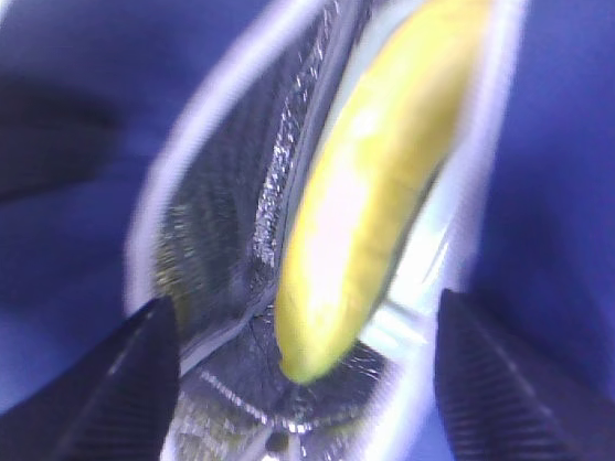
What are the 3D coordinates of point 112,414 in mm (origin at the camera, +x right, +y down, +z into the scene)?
(-30, 28, 84)

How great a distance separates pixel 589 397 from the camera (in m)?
0.079

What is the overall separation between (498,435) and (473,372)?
1.2cm

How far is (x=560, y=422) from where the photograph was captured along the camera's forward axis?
7.2 centimetres

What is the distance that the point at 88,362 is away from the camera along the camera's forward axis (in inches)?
3.55

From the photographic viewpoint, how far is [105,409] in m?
0.081

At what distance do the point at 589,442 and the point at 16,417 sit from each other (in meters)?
0.075

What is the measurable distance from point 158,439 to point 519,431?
0.066 meters

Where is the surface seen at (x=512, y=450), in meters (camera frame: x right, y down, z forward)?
(0.030, 0.033, 0.081)

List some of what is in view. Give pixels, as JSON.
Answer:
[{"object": "banana", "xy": [367, 196]}]

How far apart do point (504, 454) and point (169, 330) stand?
66 millimetres

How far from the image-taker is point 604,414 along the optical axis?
0.245 ft

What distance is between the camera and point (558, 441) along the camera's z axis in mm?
69

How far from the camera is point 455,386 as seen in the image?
0.106 metres

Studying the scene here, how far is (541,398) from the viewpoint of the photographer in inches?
3.09
